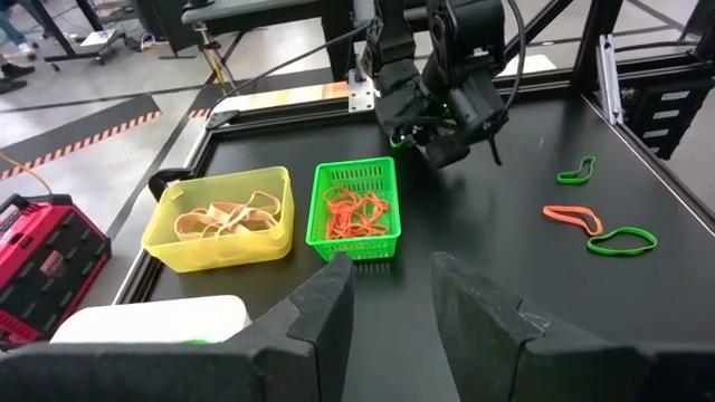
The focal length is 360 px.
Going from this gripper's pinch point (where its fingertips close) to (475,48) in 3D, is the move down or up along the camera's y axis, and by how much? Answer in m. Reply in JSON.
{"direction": "up", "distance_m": 0.195}

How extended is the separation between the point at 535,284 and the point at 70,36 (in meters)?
5.375

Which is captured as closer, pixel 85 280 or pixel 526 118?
pixel 526 118

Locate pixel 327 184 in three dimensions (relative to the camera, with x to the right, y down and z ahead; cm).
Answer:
(-4.8, -2.9, 53.4)

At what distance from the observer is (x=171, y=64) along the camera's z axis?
3502 millimetres

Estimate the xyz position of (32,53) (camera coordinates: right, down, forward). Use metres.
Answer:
(-3.625, -1.675, 3.967)

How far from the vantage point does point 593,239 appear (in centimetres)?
44.1

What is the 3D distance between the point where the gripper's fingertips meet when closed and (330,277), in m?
0.030

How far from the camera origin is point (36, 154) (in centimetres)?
257.5

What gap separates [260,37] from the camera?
3654mm

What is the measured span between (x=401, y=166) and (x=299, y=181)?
170 mm

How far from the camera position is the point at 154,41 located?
12.925 ft

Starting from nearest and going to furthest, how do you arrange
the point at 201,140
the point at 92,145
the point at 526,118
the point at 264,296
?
1. the point at 264,296
2. the point at 526,118
3. the point at 201,140
4. the point at 92,145

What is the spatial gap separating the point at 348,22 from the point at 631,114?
702 millimetres

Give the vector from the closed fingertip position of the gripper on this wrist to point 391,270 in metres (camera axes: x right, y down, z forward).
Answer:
(0.028, 0.064, 0.345)

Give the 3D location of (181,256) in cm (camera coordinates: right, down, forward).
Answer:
(-23.2, 6.7, 46.6)

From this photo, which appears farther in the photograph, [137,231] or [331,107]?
[137,231]

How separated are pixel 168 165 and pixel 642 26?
11.761ft

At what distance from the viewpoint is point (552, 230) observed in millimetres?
462

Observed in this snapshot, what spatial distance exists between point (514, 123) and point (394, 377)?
0.482 meters

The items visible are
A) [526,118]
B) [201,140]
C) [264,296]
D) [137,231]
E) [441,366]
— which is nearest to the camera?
[441,366]

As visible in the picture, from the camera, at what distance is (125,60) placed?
373.6 cm

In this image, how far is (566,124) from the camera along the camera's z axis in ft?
2.024

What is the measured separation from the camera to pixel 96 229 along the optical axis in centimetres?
164.3

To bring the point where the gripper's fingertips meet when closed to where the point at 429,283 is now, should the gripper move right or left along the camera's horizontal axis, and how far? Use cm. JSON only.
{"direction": "right", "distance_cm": 7.2}

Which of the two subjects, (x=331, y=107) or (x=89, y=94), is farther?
(x=89, y=94)

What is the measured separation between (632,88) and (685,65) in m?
0.103
